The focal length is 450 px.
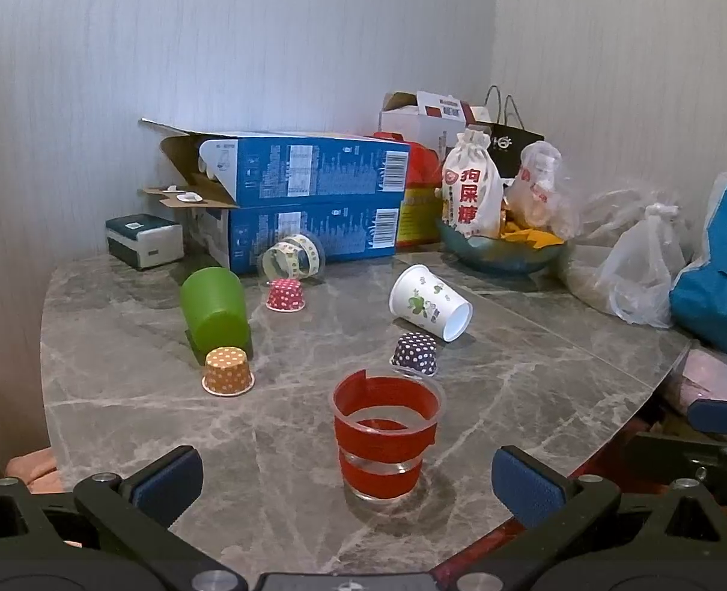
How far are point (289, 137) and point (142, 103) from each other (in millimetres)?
316

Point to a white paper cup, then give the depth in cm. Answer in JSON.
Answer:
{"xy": [430, 302], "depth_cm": 49.5}

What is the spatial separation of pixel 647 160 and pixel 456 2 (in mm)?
626

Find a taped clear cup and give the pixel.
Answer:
(294,260)

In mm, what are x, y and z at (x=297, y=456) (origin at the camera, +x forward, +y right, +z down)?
(315, -49, 119)

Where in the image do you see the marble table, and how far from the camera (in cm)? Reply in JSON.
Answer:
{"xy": [556, 365], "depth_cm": 48.1}

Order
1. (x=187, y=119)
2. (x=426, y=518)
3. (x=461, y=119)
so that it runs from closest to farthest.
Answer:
(x=426, y=518), (x=187, y=119), (x=461, y=119)

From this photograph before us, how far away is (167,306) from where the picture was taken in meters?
0.53

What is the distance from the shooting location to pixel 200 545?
0.23 m

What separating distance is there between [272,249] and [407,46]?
0.69 meters

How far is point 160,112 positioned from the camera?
2.307ft

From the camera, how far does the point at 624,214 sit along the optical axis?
2.402ft

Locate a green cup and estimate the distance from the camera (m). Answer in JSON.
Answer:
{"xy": [214, 309], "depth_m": 0.409}

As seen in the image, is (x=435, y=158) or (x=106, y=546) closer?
(x=106, y=546)

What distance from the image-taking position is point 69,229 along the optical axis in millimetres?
665

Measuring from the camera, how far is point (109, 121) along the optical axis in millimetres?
648

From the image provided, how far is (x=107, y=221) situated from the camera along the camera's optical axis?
708 millimetres

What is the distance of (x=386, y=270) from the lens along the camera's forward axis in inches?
28.36

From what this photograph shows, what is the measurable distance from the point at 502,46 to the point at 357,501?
1.25 m

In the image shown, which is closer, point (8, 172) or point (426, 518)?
point (426, 518)

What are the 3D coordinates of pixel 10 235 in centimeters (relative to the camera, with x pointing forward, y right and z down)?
(59.5, -60.3, -12.5)
